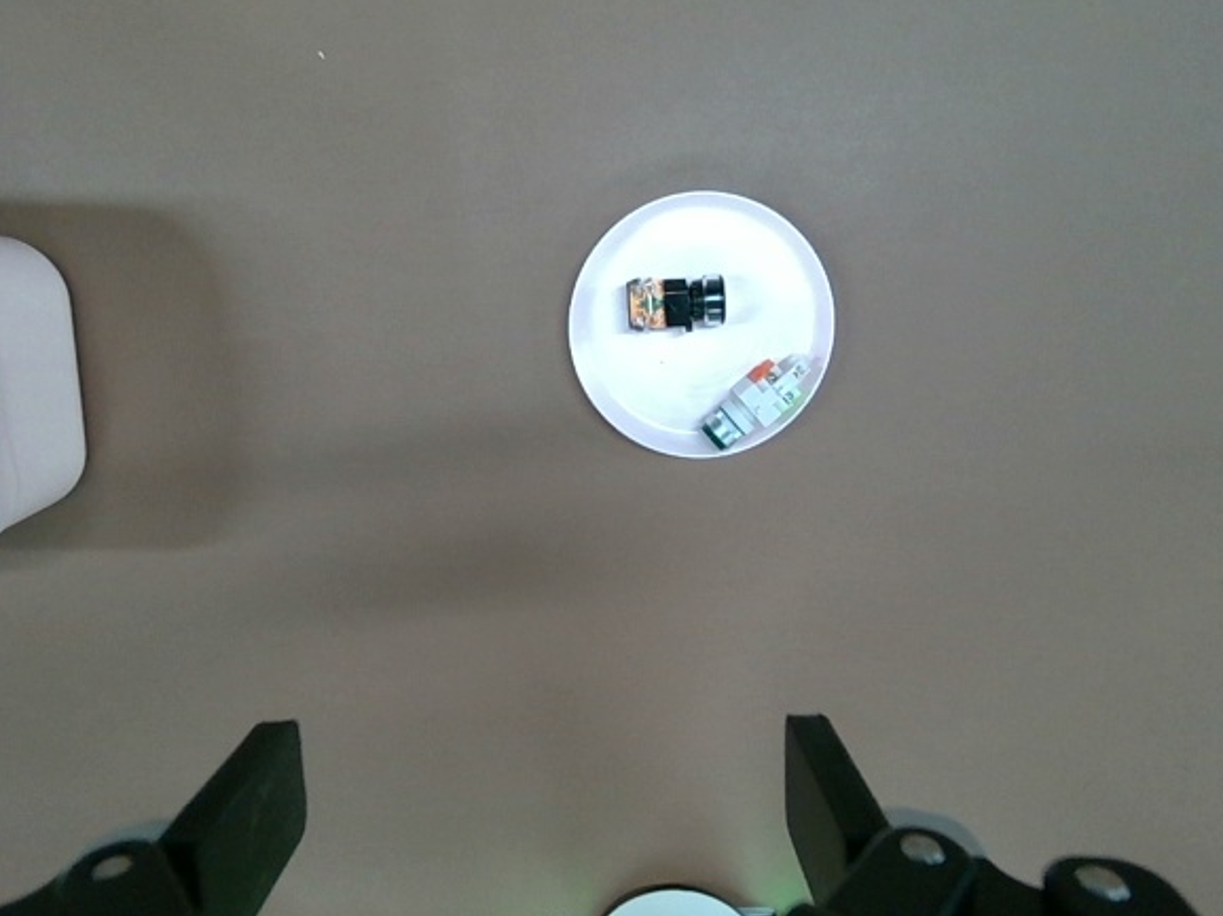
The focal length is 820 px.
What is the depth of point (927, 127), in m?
0.56
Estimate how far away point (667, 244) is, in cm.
57.5
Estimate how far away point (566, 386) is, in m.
0.60
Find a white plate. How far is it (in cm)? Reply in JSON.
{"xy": [656, 383], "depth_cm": 59.4}
